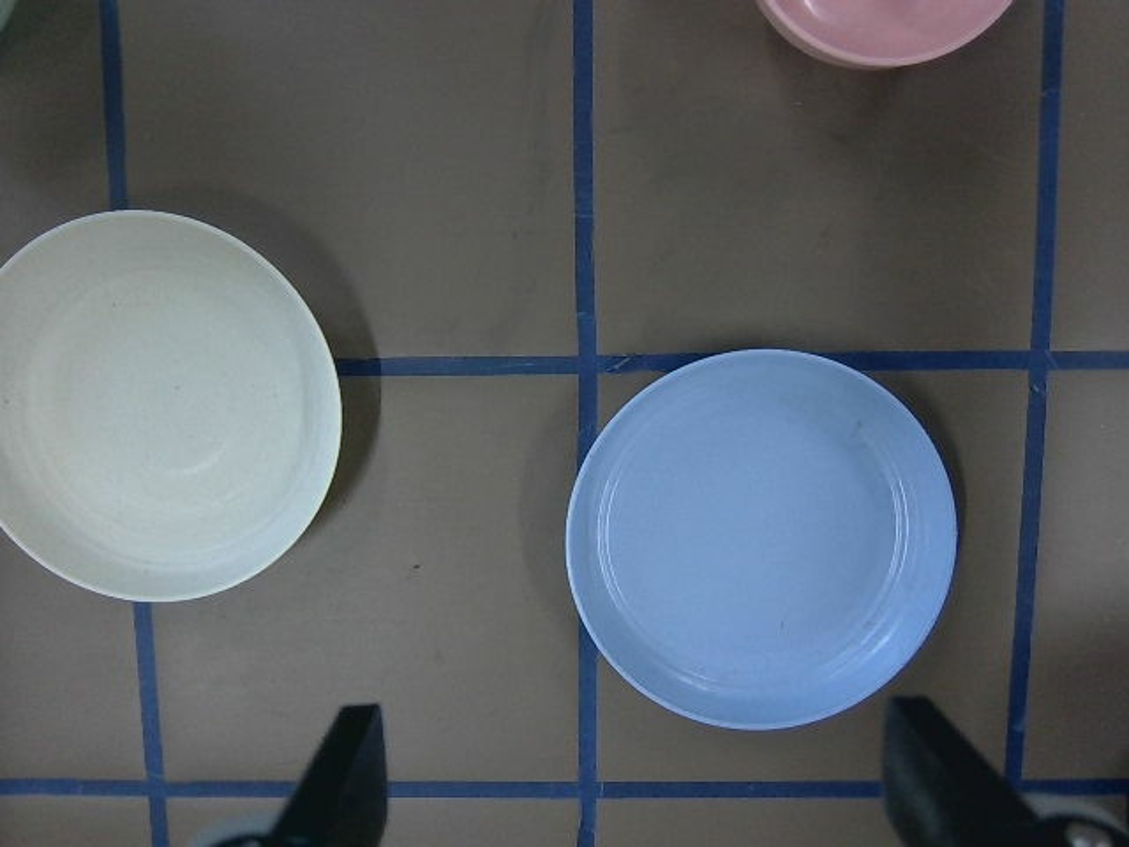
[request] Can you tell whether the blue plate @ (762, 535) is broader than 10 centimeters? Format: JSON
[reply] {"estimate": true}
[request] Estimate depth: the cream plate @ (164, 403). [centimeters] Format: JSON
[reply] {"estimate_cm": 43.9}
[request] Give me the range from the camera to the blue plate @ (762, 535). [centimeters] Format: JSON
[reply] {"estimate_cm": 44.5}
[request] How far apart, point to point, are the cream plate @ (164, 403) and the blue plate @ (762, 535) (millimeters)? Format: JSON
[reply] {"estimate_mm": 331}
